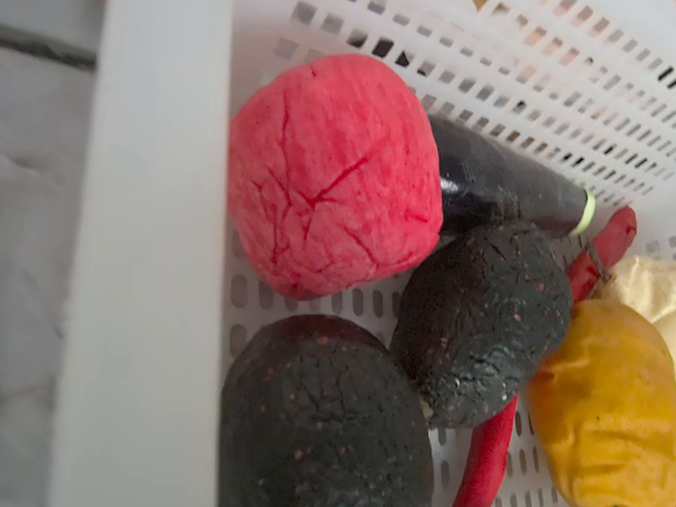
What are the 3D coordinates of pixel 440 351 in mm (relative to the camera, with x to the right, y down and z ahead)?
(31, 27, 147)

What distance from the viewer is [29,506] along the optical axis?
0.140 m

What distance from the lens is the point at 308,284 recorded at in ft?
0.442

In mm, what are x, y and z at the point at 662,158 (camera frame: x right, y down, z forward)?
(173, -47, 254)

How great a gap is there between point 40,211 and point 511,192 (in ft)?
0.515

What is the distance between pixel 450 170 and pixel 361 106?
52 mm

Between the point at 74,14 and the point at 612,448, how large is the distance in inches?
9.58

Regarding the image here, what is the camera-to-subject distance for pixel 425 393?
0.144 meters

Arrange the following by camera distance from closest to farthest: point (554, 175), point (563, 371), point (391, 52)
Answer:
point (391, 52)
point (563, 371)
point (554, 175)

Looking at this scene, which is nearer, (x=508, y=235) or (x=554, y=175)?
(x=508, y=235)

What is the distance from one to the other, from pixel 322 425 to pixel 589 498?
0.441ft

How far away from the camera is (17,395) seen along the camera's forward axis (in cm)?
14.5

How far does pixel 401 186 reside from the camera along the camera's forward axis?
12.8cm

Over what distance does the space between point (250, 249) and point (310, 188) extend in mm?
29

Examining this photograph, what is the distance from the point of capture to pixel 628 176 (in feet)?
0.870

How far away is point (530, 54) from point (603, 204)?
140mm

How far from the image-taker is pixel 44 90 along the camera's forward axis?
170 mm

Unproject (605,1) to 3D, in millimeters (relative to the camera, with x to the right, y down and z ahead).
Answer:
(90, -79, 163)

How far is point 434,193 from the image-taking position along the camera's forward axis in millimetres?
137

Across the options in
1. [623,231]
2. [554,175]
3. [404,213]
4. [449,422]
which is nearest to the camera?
[404,213]

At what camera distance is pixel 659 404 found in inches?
7.13

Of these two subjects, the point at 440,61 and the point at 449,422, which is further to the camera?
the point at 440,61

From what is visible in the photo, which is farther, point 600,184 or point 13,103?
point 600,184
